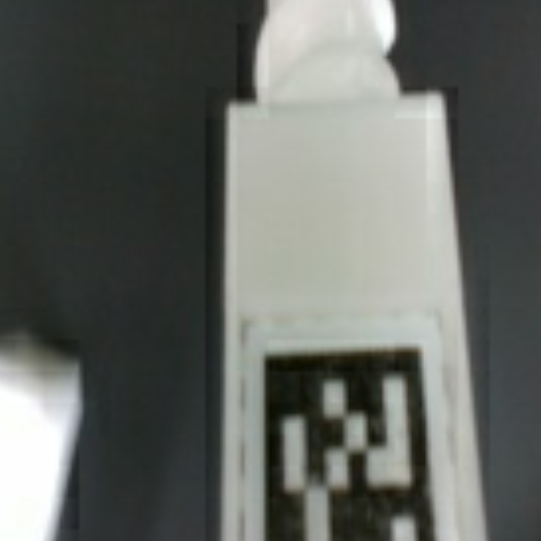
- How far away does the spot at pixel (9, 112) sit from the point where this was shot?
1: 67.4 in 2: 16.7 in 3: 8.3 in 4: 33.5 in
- 3
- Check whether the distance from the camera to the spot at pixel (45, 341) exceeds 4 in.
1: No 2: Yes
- 2
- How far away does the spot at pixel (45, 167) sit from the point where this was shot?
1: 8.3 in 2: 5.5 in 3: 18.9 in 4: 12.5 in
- 1
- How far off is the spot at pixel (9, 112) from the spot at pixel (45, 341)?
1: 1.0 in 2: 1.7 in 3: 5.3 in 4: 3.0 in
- 2
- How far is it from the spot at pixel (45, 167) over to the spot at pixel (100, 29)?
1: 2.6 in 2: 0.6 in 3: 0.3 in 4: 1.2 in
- 4
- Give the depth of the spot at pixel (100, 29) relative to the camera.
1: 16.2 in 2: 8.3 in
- 2
